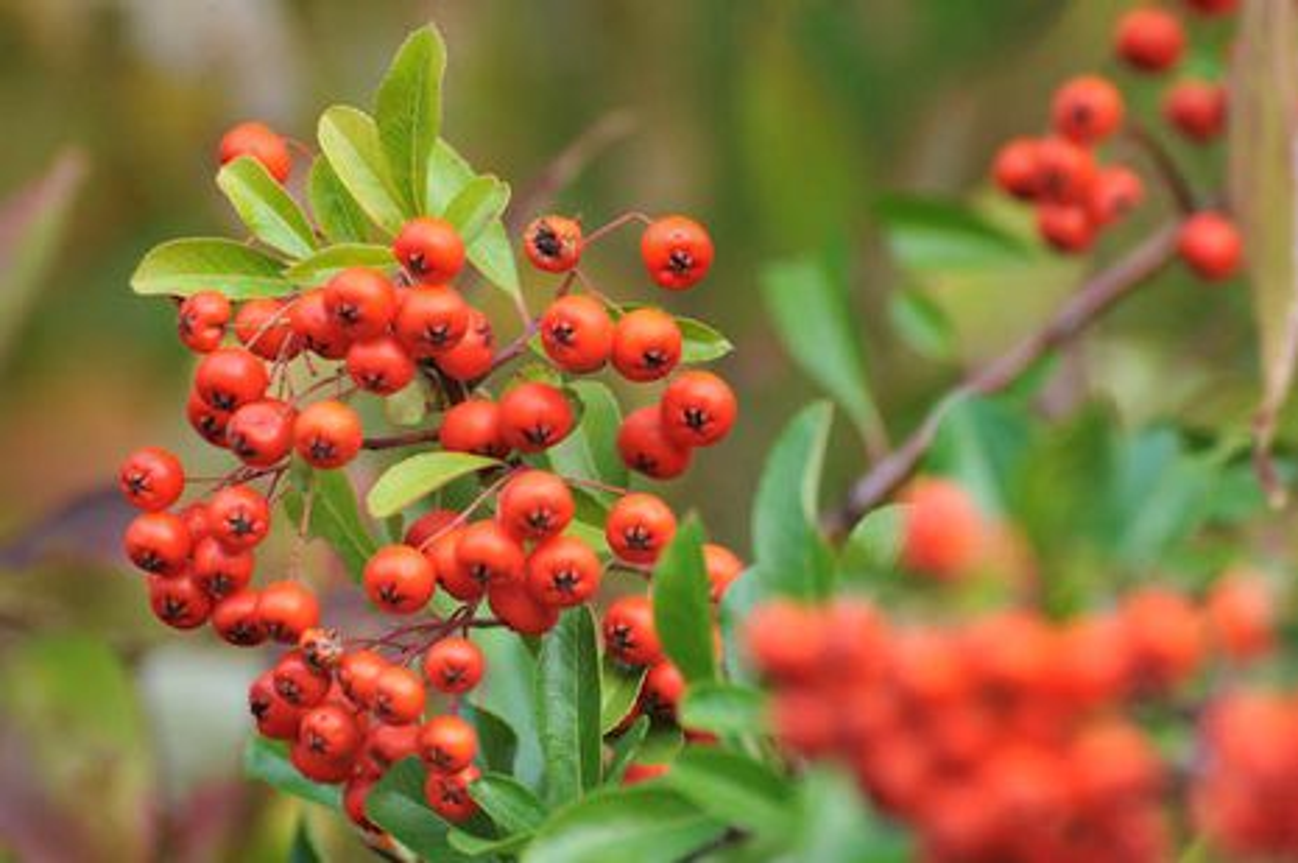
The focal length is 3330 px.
From where the picture was taken, the dense berry bunch at x=439, y=554 is about 33.0 centimeters away.
As the crow flies, the dense berry bunch at x=439, y=554 to the green leaf at x=570, y=707 is 2.1 centimeters.
In the real scene, the red berry at x=579, y=333 and the brown stem at x=1009, y=370 are separated by 13.1 centimeters, point to point.
Comparing the green leaf at x=570, y=707 and the brown stem at x=1009, y=370, the more distant object is the brown stem.
